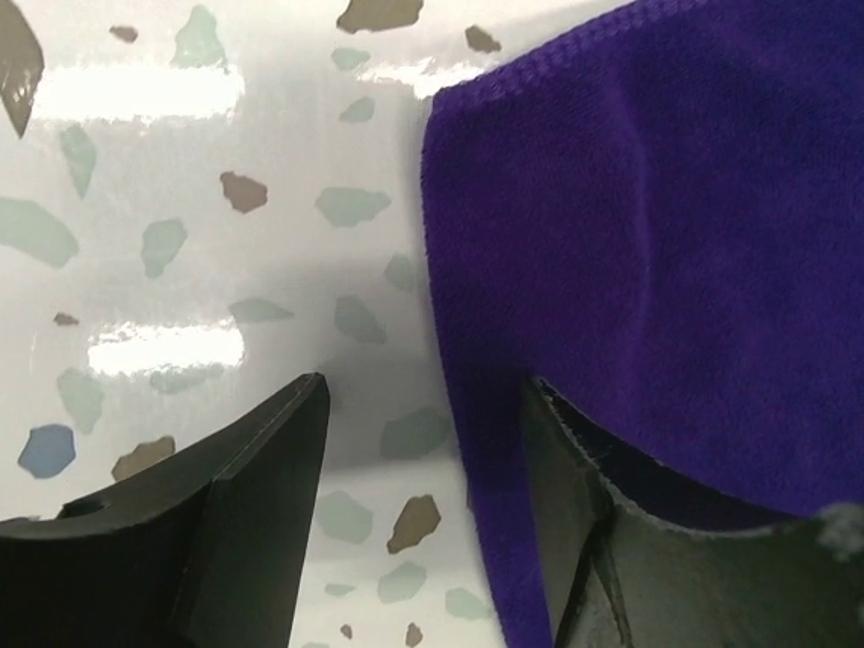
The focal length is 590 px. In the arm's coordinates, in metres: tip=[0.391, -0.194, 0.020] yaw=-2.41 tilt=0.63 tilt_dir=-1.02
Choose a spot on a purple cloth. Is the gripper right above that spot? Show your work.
Purple cloth: pixel (678, 223)
Where the gripper would land: (419, 376)
Offset right in the image ≈ 0.067 m
Offset up in the image ≈ 0.040 m
Image right, in the arm's axes = (cos(yaw), sin(yaw)) = (cos(-2.41), sin(-2.41)) = (-0.744, -0.668)
Image up, in the arm's axes = (-sin(yaw), cos(yaw)) = (0.668, -0.744)
Move = offset right × image right + offset up × image up = 0.067 × (-0.744, -0.668) + 0.040 × (0.668, -0.744) = (-0.023, -0.075) m
Target = tip + move = (0.391, -0.194) + (-0.023, -0.075) = (0.368, -0.269) m
Distance to move = √((-0.023)² + (-0.075)²) = 0.078 m
Lined up (within 0.02 m)? 0.078 ≥ 0.02, so no
